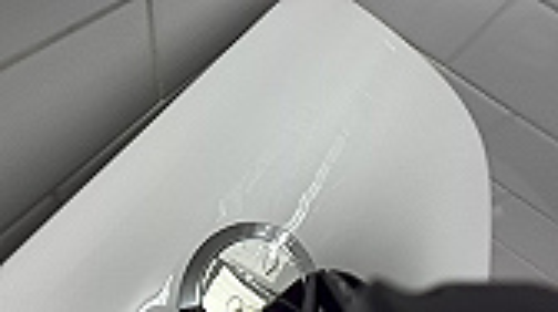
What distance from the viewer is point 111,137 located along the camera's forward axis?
175 mm

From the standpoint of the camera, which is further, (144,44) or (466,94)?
(466,94)

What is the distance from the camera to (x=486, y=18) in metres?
0.232

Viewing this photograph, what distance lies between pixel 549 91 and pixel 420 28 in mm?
116

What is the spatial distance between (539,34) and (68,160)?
1.120 ft

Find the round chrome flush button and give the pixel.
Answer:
(237, 260)

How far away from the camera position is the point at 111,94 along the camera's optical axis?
0.544 ft

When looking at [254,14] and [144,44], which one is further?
[254,14]

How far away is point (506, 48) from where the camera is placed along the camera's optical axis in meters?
0.238

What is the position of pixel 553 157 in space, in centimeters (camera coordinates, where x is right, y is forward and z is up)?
(25.9, 27.5, 0.6)

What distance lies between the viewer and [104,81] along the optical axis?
16.4cm

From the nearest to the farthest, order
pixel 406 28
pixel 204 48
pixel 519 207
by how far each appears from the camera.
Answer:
pixel 204 48 → pixel 406 28 → pixel 519 207

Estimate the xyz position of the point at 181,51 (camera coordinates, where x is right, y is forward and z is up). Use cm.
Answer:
(-5.8, 18.5, 7.0)

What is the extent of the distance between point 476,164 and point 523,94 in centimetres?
12.1

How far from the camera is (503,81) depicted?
0.255 meters

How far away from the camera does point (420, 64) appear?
22.3cm

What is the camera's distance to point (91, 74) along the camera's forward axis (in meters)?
0.166

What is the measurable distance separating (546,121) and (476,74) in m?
0.071
